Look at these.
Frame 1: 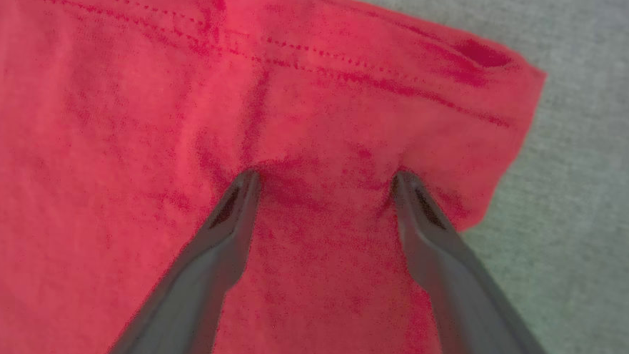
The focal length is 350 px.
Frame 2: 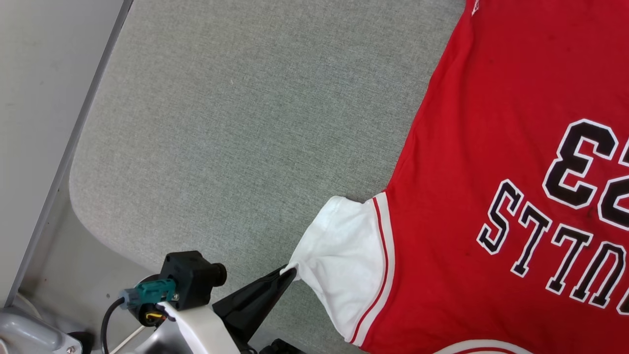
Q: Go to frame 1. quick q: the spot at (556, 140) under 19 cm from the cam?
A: yes
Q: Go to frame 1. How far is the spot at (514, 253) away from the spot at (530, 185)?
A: approx. 2.2 cm
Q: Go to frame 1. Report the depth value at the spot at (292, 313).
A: approx. 10.7 cm
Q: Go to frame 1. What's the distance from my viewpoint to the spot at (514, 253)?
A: approx. 10.7 cm
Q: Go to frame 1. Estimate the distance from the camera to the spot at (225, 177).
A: approx. 10.8 cm
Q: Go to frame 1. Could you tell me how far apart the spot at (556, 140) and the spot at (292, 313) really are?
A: approx. 9.4 cm
